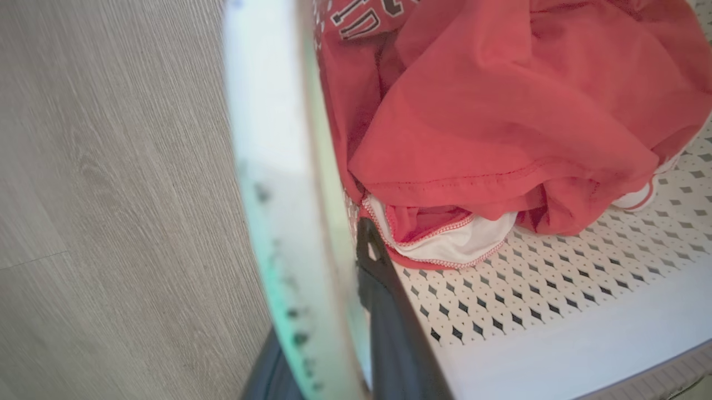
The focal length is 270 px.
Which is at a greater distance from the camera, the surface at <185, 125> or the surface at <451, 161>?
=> The surface at <185, 125>
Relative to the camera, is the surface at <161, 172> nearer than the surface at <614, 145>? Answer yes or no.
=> No
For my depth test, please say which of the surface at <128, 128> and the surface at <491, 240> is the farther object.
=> The surface at <128, 128>
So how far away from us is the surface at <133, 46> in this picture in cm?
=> 27.3 cm
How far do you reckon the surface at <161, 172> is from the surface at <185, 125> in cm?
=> 6.2 cm
